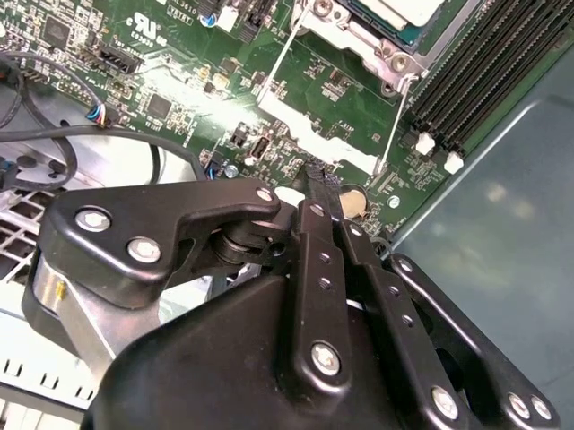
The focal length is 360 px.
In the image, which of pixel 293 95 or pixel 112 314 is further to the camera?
pixel 293 95

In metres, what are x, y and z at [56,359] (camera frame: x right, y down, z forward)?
(-0.117, 0.075, 0.180)

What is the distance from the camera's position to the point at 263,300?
0.258 ft

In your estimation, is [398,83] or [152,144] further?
[152,144]

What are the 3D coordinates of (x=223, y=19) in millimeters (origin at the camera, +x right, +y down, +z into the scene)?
(-27, -86, 156)

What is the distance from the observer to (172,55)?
0.181 m

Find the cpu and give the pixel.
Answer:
[390,6]

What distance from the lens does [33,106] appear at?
0.193 meters

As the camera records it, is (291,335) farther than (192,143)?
No

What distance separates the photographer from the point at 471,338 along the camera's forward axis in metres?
0.098

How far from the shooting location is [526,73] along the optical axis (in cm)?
17.8

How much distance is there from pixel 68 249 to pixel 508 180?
0.185m

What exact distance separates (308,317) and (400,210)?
17.1 centimetres

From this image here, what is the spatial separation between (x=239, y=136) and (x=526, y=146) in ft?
0.482

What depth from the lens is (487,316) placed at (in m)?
0.149

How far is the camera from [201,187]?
0.334 feet

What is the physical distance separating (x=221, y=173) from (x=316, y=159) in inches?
2.25

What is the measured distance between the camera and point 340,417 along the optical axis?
0.061m
